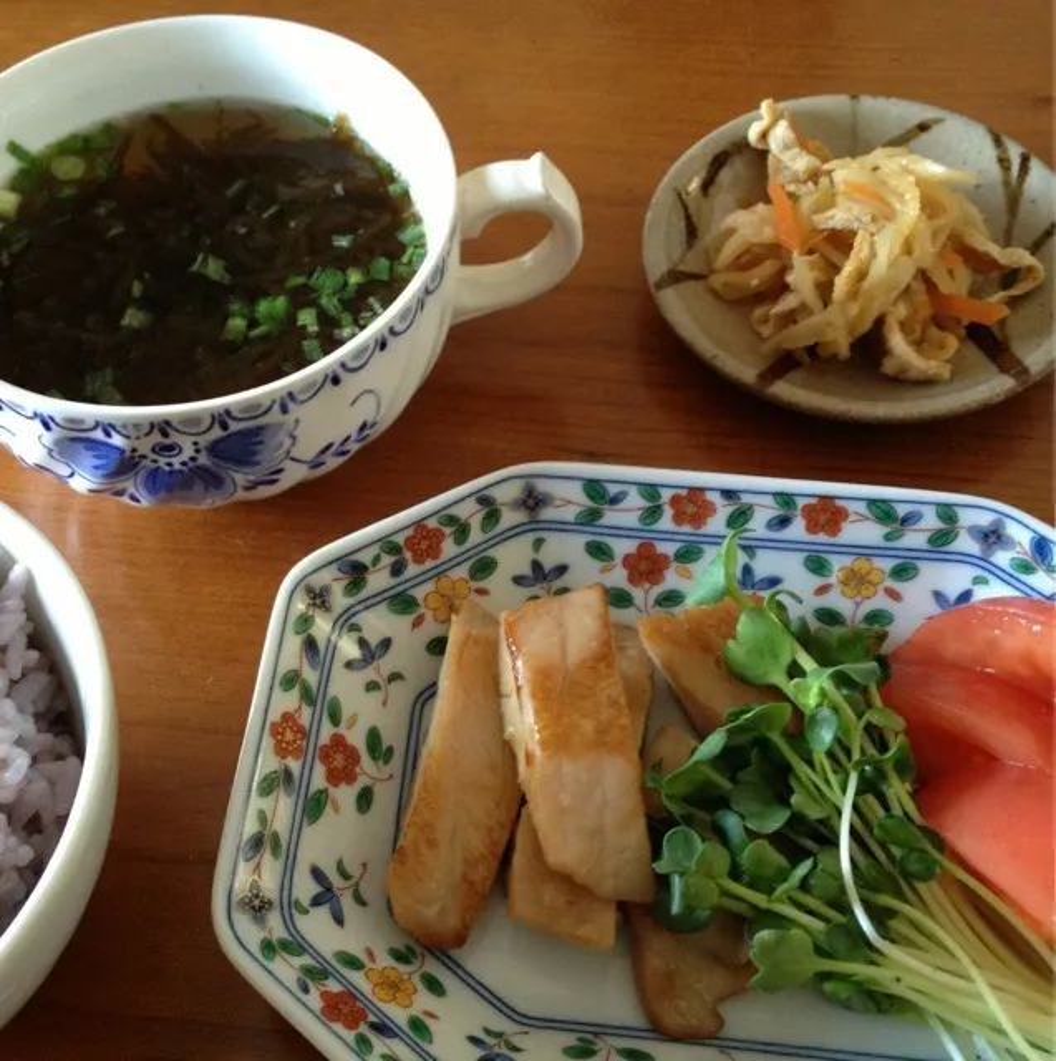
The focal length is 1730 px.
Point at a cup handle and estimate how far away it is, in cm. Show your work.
Position in the image: (541, 257)
Endpoints: (491, 312), (541, 155)
Span in the image = sqrt((541 - 491)^2 + (312 - 155)^2) = 165 px
True span: about 3.5 cm
Distance from the camera = focal length * true span / span in the image = 1730 * 3.5 / 165 = 36.7 cm
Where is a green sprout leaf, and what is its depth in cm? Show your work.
Position in the image: (760, 649)
Endpoints: (751, 607), (770, 683)
Span in the image = sqrt((770 - 751)^2 + (683 - 607)^2) = 78 px
True span: about 1.6 cm
Distance from the camera = focal length * true span / span in the image = 1730 * 1.6 / 78 = 35.5 cm
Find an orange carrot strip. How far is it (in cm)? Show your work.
Position in the image: (968, 309)
Endpoints: (932, 300), (1007, 315)
Span in the image = sqrt((1007 - 932)^2 + (315 - 300)^2) = 76 px
True span: about 1.8 cm
Distance from the camera = focal length * true span / span in the image = 1730 * 1.8 / 76 = 41.0 cm
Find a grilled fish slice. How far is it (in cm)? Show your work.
Position in the image: (456, 794)
Endpoints: (436, 944), (483, 609)
Span in the image = sqrt((483 - 436)^2 + (944 - 609)^2) = 338 px
True span: about 6.6 cm
Distance from the camera = focal length * true span / span in the image = 1730 * 6.6 / 338 = 33.8 cm
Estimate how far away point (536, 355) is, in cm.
42.0
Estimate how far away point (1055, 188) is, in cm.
43.5
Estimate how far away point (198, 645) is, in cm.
37.3
